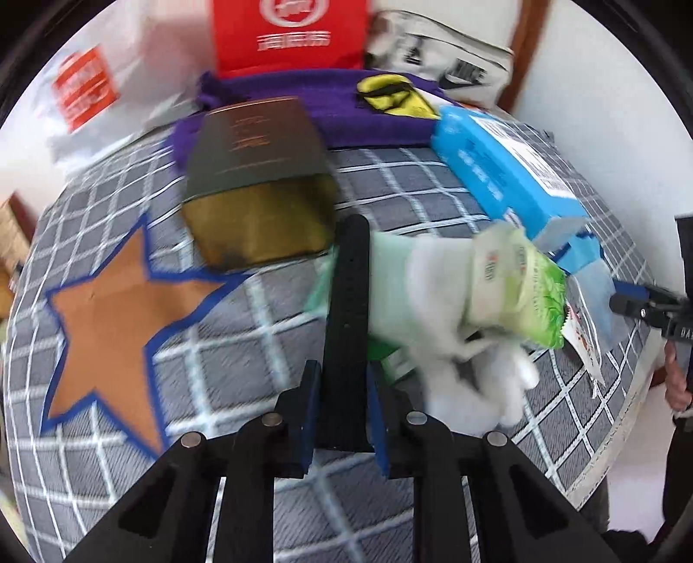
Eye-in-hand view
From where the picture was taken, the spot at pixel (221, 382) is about 4.7 inches away.
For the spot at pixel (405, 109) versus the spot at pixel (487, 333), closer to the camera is the spot at pixel (487, 333).
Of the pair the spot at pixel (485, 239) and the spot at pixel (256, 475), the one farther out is the spot at pixel (485, 239).
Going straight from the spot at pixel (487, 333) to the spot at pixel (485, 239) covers 1.9 inches.
